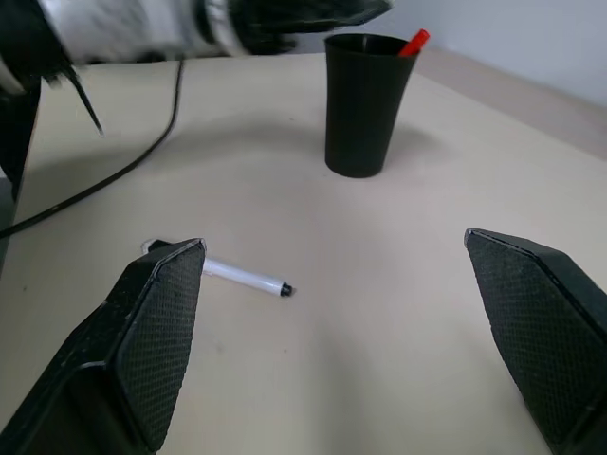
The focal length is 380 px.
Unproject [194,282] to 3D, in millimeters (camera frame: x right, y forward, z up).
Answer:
(-26, 94, -14)

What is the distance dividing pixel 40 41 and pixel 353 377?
0.978ft

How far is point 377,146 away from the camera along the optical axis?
353mm

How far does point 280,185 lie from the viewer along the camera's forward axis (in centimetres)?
35.2

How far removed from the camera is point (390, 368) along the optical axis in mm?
203

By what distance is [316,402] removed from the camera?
0.618 ft

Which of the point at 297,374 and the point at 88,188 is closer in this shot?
the point at 297,374

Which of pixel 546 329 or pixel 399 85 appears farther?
pixel 399 85

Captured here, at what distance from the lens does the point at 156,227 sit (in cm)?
29.7

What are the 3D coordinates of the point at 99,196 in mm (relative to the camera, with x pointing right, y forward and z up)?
(-175, 326, 27)

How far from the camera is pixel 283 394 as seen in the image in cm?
19.1

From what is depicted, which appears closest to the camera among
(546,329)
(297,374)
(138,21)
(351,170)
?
(546,329)

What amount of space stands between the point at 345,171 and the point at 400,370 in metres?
0.210

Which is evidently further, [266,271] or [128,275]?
[266,271]

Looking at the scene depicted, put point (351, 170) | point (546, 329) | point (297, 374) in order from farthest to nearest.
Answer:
point (351, 170) > point (297, 374) > point (546, 329)

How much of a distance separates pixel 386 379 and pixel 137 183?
272 mm

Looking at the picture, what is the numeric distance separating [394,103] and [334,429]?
26.2 cm

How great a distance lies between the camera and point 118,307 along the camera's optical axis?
0.064 meters

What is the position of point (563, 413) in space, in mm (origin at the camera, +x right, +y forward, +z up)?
(46, 64, -32)

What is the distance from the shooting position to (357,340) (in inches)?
8.55

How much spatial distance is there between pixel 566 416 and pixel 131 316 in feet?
0.248

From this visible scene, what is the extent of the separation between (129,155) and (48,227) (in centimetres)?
11.7

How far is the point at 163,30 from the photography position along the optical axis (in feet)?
0.889
